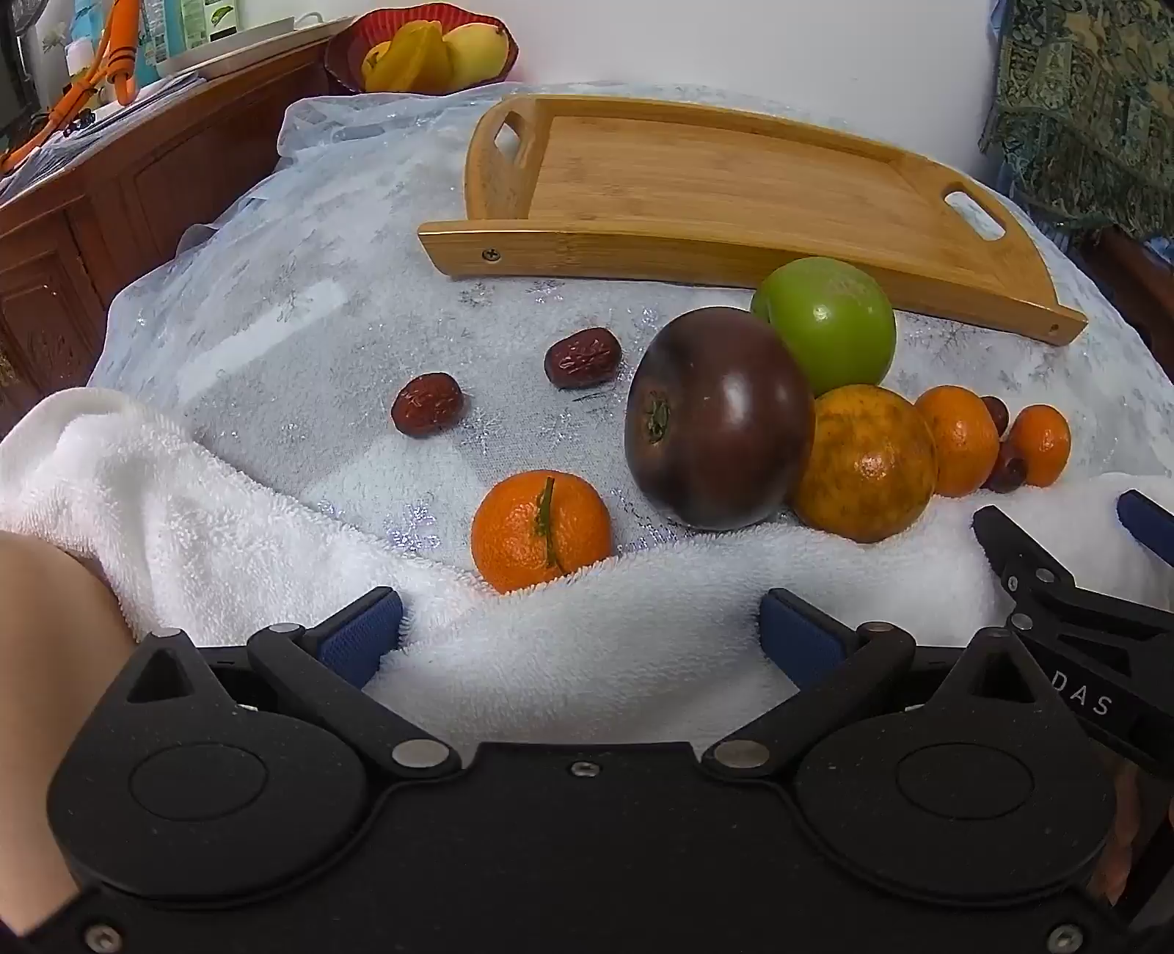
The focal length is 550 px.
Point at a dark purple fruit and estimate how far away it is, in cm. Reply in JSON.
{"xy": [719, 425], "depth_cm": 13.7}
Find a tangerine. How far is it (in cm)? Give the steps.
Position in the image: (540, 525)
Edges: (470, 548), (604, 503)
Apparent span = sqrt((604 - 470)^2 + (548 - 503)^2) = 141 px
True span ≈ 3.9 cm
Distance = focal length * true span / apparent span = 550 * 3.9 / 141 = 15.2 cm
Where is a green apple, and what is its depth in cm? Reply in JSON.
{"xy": [833, 316], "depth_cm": 17.0}
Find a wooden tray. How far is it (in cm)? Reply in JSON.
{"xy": [613, 187], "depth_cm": 28.8}
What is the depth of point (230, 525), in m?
0.145
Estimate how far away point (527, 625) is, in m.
0.129
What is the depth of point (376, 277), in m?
0.246
